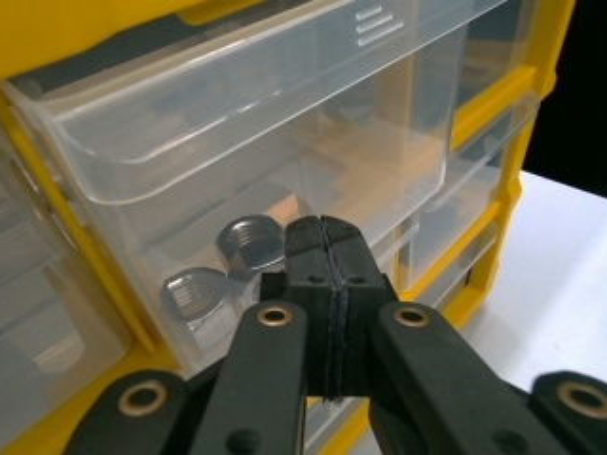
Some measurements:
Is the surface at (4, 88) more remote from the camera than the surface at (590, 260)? no
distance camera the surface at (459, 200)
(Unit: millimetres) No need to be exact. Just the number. 258
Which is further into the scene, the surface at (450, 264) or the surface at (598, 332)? surface at (598, 332)
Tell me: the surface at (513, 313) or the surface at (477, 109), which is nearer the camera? surface at (477, 109)
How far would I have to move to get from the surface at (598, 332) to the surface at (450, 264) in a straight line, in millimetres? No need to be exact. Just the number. 168
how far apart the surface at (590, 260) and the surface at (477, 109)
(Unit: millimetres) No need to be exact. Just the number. 278
